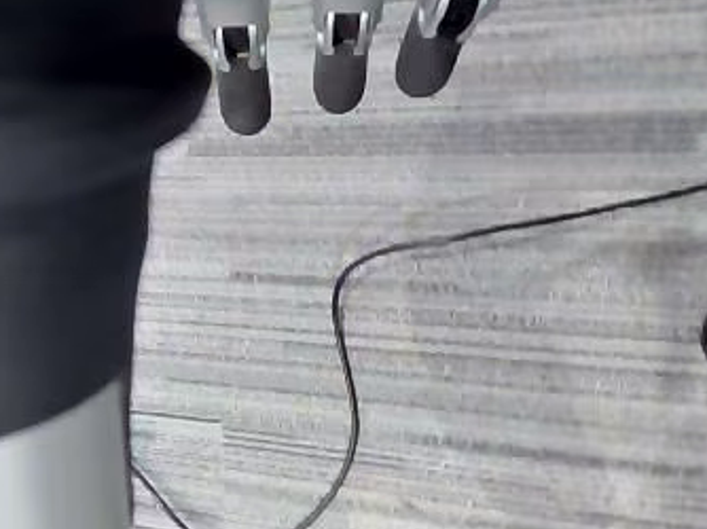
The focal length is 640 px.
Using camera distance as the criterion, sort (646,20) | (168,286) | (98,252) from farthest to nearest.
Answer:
1. (168,286)
2. (646,20)
3. (98,252)

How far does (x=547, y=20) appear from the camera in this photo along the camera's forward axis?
0.621 meters

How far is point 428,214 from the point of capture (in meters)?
0.646

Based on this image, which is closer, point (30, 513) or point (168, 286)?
point (30, 513)

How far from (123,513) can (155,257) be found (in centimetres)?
64.4

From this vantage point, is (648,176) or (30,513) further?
(648,176)

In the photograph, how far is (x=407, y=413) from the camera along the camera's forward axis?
655 mm

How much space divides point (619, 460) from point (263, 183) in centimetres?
42.4

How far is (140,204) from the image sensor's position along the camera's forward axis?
6.8 centimetres

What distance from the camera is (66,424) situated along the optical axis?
0.220ft

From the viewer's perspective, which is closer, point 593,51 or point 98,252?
point 98,252

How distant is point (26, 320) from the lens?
2.35 inches

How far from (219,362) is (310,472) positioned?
148 millimetres

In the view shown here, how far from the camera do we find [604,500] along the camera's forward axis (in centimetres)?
62.7

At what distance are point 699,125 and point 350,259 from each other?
327 millimetres

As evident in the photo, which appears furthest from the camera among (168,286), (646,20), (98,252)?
(168,286)

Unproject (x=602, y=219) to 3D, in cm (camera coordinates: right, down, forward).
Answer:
(22.1, -4.2, 62.4)

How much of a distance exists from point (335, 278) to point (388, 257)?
0.190 feet

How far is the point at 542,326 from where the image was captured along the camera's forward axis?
2.082 feet

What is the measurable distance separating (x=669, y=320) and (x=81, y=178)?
639 mm

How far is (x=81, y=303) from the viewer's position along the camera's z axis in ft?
0.210

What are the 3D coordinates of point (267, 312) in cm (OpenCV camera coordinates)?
(-9.3, 5.1, 67.7)

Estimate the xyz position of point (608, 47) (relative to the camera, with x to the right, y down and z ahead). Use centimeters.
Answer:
(22.5, -19.6, 61.4)
